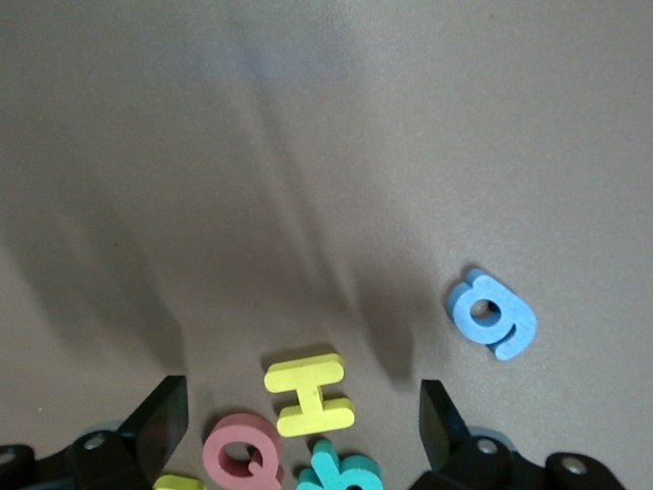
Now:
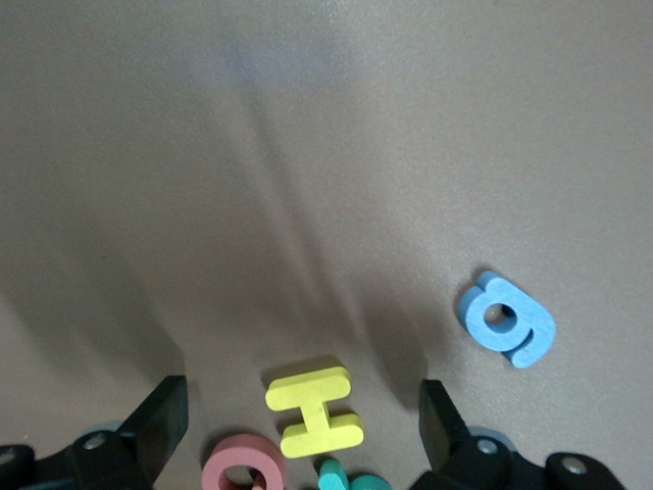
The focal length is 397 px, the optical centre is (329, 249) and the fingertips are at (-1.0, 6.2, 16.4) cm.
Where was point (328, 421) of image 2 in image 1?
[322, 403]
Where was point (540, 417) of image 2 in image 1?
[520, 406]
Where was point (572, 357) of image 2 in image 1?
[552, 352]
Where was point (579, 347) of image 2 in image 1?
[558, 342]
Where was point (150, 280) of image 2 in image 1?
[160, 267]
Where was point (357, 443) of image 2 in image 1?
[348, 425]
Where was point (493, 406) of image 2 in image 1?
[477, 395]
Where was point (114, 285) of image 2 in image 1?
[126, 271]
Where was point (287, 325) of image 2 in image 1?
[286, 312]
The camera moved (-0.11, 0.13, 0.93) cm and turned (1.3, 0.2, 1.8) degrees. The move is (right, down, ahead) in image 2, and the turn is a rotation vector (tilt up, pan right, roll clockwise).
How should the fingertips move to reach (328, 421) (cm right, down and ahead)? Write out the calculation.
Same point in image 1: (322, 403)
Lens distortion: small
Corrected for the turn = (322, 403) rotated by (-1.3, -0.2, -1.8) degrees = (326, 414)
Disparity in y = 414 - 421 = -7 px, too small to triangulate
Depth ≈ 14.6 cm
Right of the camera = (x - centre x) · depth / focal length = (328 - 329) · 14.6 / 397 = 0.0 cm
Down from the camera = (y - centre y) · depth / focal length = (421 - 249) · 14.6 / 397 = 6.3 cm
From the fingertips = (right, down, depth) - fingertips = (0.0, 6.3, 14.6) - (-1.0, 6.2, 16.4) = (1.0, 0.1, -1.8) cm
Between the fingers? yes
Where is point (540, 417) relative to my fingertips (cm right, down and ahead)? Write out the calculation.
Same point in image 1: (520, 406)
Lens distortion: small
Corrected for the turn = (520, 406) rotated by (-1.3, -0.2, -1.8) degrees = (525, 410)
Disparity in x = 525 - 540 = -15 px
Pixels from centre = 525 - 329 = 196 px
Depth = (focal length · move right - pixels from centre · move ahead) / disparity = (397 · (-0.11) - 196 · 0.93) / (-15) = (-43.67 - 182.28) / (-15) = -225.95 / (-15) = 15.1 cm
Right of the camera = (x - centre x) · depth / focal length = (540 - 329) · 15.1 / 397 = 8.0 cm
Down from the camera = (y - centre y) · depth / focal length = (417 - 249) · 15.1 / 397 = 6.4 cm
From the fingertips = (right, down, depth) - fingertips = (8.0, 6.4, 15.1) - (-1.0, 6.2, 16.4) = (9.0, 0.2, -1.3) cm
Between the fingers? no
